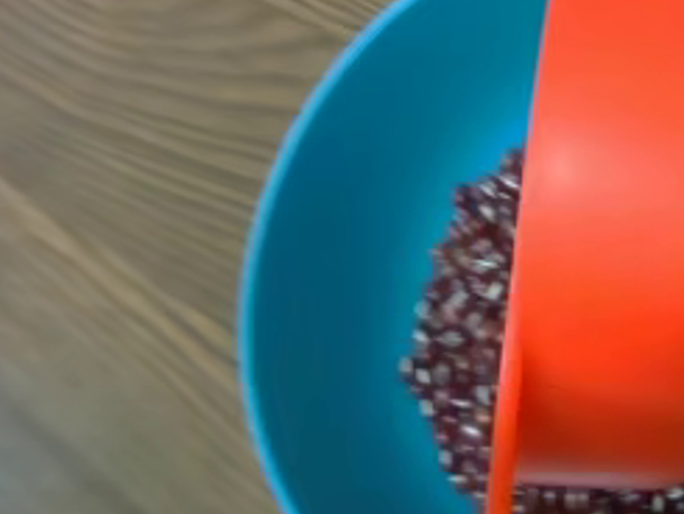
At what distance from the camera does point 20,199 appear?
A) 438 millimeters
B) 1145 millimeters
C) 708 millimeters
A) 438 millimeters
At what distance from the camera does point 235,188 appear?
A) 202 millimeters
B) 374 millimeters
C) 59 millimeters
D) 109 millimeters
B) 374 millimeters
At what distance from the camera does point 679,135 appear?
A) 21 millimeters
B) 96 millimeters
C) 45 millimeters
B) 96 millimeters
At what distance from the camera does point 143,481 appear?
A) 357 millimeters
B) 170 millimeters
C) 81 millimeters
A) 357 millimeters
At what distance from the camera does point 649,328 appear?
A) 96 millimeters
B) 361 millimeters
C) 232 millimeters
D) 149 millimeters
A) 96 millimeters
